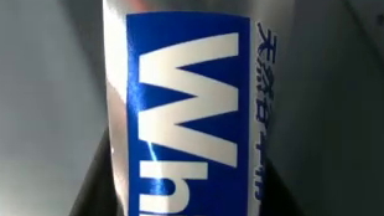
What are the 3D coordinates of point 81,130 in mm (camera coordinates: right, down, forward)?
(-59, 12, 209)

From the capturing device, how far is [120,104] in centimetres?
7.6

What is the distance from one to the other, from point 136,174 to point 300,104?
0.177 m

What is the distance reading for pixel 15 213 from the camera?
7.16 inches

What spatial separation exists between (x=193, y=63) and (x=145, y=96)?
0.011 m

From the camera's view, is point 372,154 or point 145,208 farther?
point 372,154

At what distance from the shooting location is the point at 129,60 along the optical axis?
7.6 centimetres

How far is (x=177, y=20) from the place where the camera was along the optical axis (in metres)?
0.077

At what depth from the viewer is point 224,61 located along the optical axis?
78 mm

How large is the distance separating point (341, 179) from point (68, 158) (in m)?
0.142

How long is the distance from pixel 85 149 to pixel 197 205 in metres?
0.141

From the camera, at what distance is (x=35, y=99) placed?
21.2 cm

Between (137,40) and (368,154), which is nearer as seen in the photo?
(137,40)

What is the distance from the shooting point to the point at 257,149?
0.080 metres

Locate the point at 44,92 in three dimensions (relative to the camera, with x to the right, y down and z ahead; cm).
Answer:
(-8.0, -0.8, 21.5)

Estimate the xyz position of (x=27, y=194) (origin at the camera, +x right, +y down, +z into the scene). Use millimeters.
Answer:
(-80, 42, 187)

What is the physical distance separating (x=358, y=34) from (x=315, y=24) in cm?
2.5

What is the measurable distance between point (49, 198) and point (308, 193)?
132 mm

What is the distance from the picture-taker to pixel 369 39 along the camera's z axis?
25.2 cm

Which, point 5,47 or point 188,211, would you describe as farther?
point 5,47

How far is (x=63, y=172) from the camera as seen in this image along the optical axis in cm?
19.7
